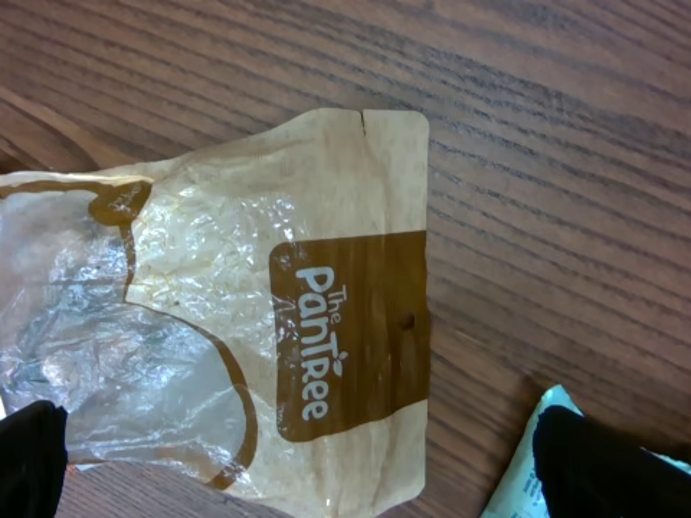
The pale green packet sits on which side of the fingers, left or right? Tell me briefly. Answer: My answer: right.
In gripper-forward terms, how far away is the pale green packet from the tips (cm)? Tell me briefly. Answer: 4.9 cm ahead.
